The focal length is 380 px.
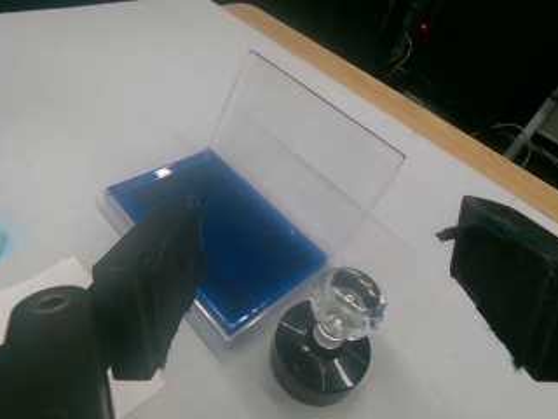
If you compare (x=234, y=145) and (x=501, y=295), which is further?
(x=234, y=145)

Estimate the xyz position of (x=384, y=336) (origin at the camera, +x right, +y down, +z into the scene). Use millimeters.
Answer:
(67, 80, 236)

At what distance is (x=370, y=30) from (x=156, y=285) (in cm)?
161.7

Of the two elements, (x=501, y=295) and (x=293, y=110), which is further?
(x=293, y=110)

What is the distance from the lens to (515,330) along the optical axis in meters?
0.07

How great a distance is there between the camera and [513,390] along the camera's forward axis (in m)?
0.23

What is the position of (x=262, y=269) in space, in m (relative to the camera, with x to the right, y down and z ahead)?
(-0.010, 0.037, 0.237)

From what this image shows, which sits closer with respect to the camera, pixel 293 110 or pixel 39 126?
pixel 293 110

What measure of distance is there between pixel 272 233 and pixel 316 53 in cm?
38.2

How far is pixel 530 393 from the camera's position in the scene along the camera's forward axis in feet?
0.74

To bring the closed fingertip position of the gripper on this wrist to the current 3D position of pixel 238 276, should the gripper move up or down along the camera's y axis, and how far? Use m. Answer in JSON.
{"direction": "down", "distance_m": 0.034}

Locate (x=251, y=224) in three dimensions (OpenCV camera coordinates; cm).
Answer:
(-1.8, 1.0, 26.1)

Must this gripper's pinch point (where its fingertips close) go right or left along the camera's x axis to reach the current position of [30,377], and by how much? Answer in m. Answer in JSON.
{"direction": "left", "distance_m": 0.046}

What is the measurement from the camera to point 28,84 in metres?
0.35

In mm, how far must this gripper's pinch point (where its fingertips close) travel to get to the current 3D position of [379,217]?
209

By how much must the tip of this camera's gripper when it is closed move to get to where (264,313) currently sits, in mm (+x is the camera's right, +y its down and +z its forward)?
(-23, 53, 107)

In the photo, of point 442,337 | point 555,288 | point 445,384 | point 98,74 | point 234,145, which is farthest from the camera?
point 98,74

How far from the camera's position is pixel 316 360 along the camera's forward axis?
192 millimetres

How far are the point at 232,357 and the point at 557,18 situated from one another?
5.551ft

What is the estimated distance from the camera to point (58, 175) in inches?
11.06

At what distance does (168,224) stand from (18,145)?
27.7cm

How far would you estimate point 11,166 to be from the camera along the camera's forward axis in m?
0.28

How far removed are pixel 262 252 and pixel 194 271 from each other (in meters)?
0.15

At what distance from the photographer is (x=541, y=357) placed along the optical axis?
6.8 centimetres

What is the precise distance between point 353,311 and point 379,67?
6.133 feet

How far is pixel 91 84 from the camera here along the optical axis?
36.4 centimetres

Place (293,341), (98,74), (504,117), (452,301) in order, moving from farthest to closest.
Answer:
(504,117), (98,74), (452,301), (293,341)
